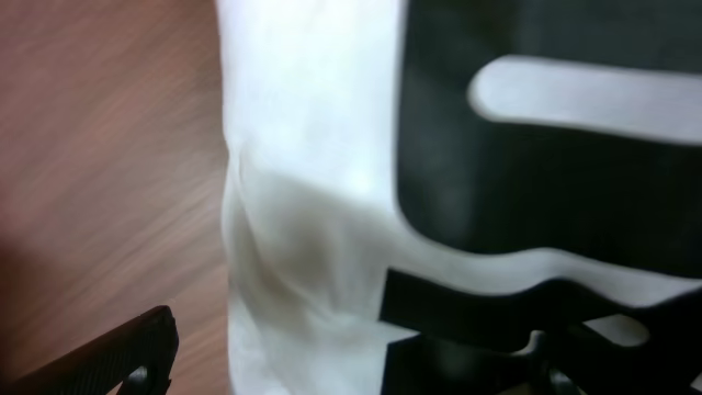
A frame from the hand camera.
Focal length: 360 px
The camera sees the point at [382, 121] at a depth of 4 in.
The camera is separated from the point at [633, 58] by 3 in.
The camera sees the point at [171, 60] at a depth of 4 in.
